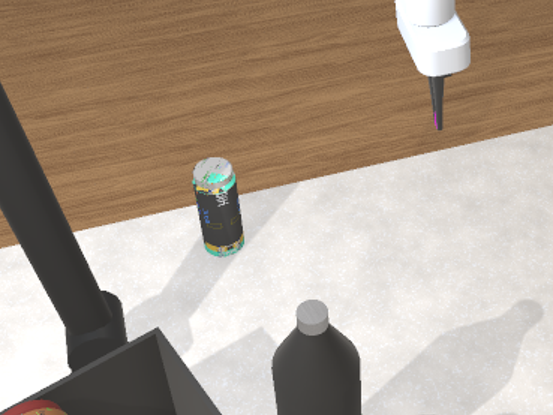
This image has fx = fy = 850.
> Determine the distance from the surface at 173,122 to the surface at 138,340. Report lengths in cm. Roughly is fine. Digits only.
168
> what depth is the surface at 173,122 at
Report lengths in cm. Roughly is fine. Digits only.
260
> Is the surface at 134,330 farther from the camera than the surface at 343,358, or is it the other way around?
surface at 134,330
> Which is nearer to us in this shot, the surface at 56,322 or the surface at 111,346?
surface at 111,346
